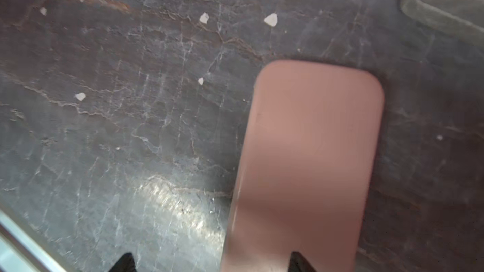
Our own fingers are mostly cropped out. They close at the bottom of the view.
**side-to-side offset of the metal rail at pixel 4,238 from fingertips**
left: 18.2 cm

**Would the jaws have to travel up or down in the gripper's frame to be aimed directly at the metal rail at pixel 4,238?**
down

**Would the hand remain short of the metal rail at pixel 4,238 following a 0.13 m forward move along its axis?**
no

